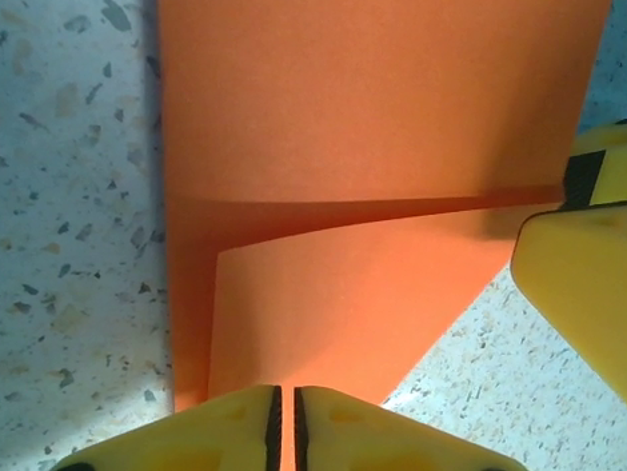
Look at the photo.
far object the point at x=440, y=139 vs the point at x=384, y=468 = The point at x=440, y=139.
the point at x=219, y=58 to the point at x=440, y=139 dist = 0.051 metres.
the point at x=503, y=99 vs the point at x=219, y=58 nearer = The point at x=219, y=58.
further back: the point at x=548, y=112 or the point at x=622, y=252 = The point at x=548, y=112.
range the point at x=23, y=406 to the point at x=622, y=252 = 0.105 metres.
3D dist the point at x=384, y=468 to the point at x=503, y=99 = 0.082 metres.
